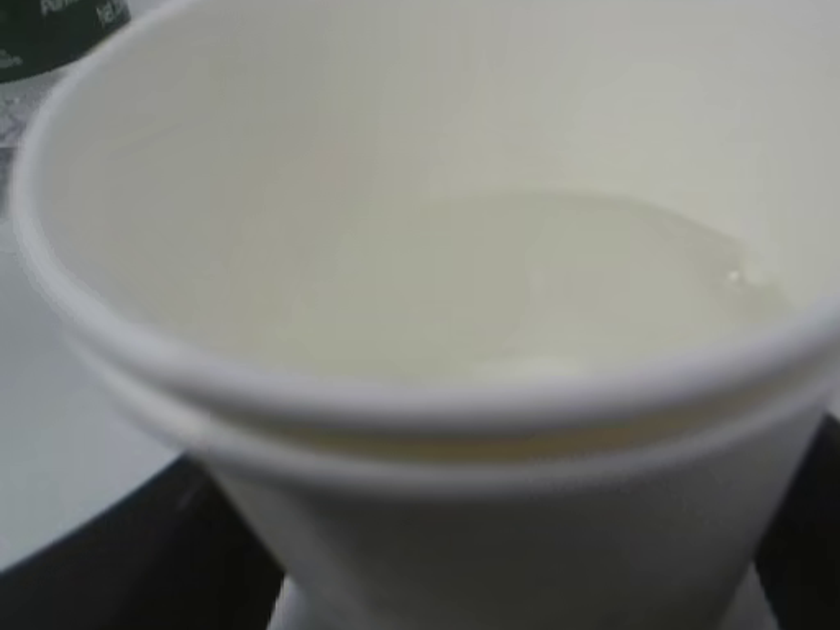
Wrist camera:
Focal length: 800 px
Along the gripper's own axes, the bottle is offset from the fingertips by 116mm to the left, 49mm up and 123mm forward.
